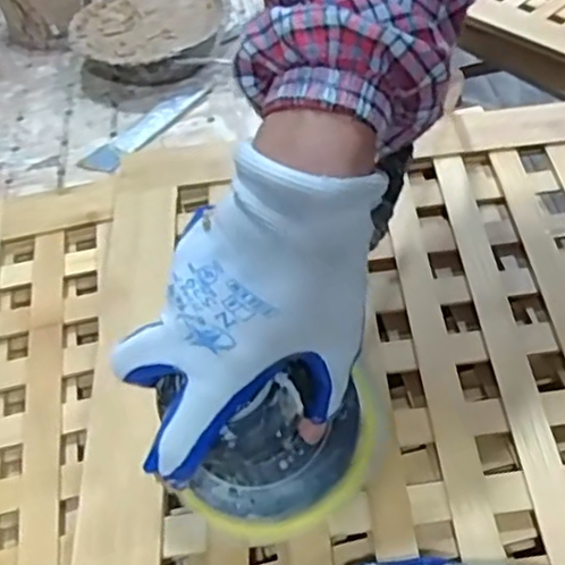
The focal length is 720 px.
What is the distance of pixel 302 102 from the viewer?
28.7 cm

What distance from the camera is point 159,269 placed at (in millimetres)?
495

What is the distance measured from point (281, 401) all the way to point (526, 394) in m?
0.163

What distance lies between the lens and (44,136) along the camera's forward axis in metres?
0.757

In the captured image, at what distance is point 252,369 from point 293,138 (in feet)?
0.311

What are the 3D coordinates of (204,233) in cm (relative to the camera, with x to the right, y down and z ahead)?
(-3.3, -2.1, 31.3)

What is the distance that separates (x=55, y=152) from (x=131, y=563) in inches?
19.14

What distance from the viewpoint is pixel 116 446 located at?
0.411m

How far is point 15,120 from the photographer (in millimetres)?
781

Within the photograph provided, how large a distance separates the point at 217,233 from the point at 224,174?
24.7 centimetres

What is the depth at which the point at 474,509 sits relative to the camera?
361 millimetres

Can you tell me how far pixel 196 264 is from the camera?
1.013 feet

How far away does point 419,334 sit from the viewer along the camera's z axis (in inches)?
17.17

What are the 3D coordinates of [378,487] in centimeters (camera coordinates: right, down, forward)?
(5.3, 11.1, 38.2)

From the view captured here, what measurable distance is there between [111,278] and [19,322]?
69 millimetres

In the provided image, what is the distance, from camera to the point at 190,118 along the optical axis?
2.453 ft

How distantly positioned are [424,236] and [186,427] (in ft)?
0.826

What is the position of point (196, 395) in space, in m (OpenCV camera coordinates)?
(-0.035, 0.047, 0.300)
